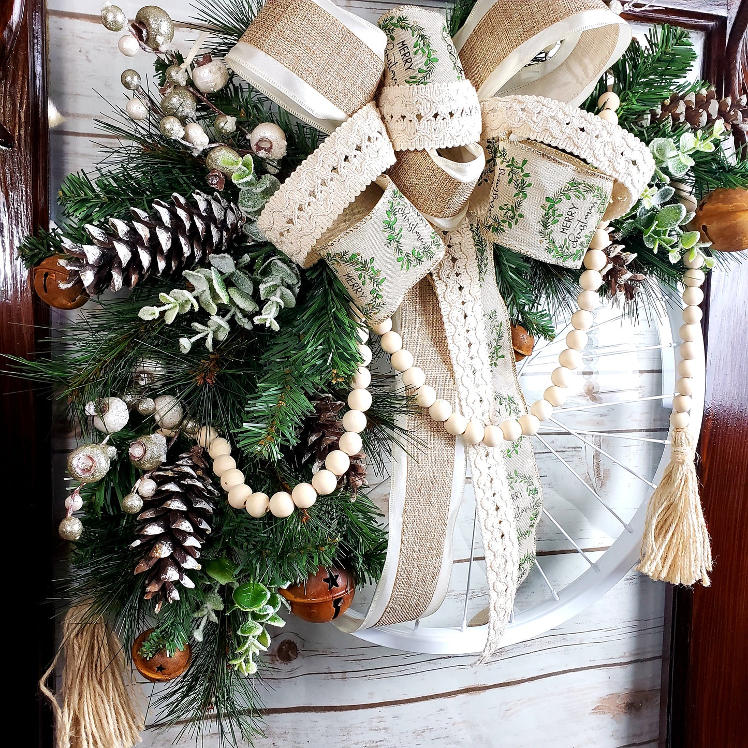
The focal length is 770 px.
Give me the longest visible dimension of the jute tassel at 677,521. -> It measures roughly 0.116 m.
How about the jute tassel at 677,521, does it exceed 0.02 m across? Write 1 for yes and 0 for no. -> 1
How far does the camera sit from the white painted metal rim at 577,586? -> Depth: 0.659 m.
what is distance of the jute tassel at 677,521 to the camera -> 0.580 m.
